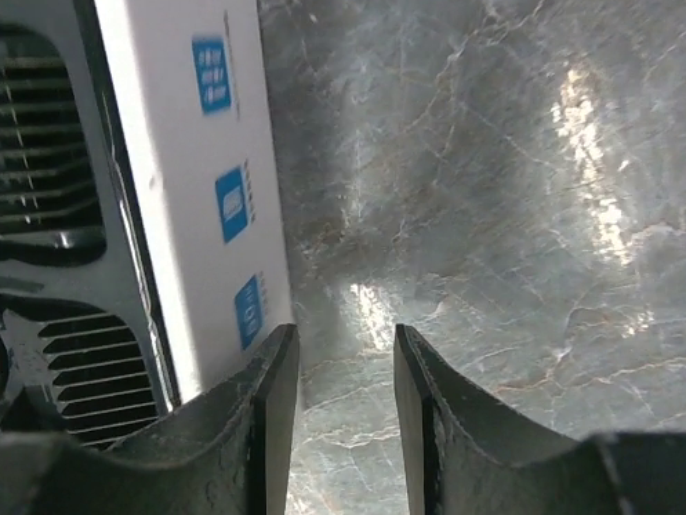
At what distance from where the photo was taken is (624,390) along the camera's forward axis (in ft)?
0.516

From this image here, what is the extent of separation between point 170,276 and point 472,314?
0.293ft

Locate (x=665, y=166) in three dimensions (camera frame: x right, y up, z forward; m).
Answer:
(0.080, 0.023, 0.132)

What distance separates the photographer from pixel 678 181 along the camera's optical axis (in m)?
0.133

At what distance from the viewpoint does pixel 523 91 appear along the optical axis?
0.439ft

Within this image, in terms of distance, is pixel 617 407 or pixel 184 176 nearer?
pixel 184 176

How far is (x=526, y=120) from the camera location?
0.136 m

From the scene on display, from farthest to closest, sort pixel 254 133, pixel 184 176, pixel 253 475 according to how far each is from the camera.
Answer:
1. pixel 254 133
2. pixel 184 176
3. pixel 253 475

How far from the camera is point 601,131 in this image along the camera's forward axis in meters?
0.133

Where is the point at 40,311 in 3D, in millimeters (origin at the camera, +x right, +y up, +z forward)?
(-75, -13, 134)

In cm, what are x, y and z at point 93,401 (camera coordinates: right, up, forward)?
(-6.6, -3.8, 14.3)

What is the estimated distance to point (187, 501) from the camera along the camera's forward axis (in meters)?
0.051

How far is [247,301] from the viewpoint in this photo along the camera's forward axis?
0.469ft

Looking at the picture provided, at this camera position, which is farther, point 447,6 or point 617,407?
point 617,407

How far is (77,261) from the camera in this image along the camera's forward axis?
12.5cm

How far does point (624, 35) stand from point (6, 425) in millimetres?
190

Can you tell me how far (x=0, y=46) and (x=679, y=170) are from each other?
0.156 m

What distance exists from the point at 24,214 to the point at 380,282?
0.313 feet

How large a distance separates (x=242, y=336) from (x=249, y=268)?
18 mm

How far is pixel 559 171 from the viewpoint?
0.139 metres

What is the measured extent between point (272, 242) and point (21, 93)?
0.070 m

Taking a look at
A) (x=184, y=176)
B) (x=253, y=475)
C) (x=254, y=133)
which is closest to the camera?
(x=253, y=475)
